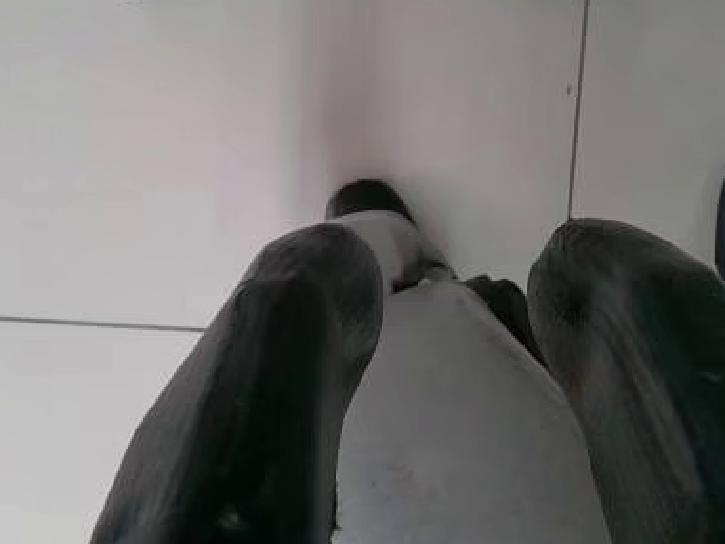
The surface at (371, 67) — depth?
62.9 cm
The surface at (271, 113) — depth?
63.6 cm
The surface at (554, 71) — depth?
62.7 cm
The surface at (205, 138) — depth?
64.3 cm
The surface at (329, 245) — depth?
8.8 cm
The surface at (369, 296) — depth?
9.5 cm
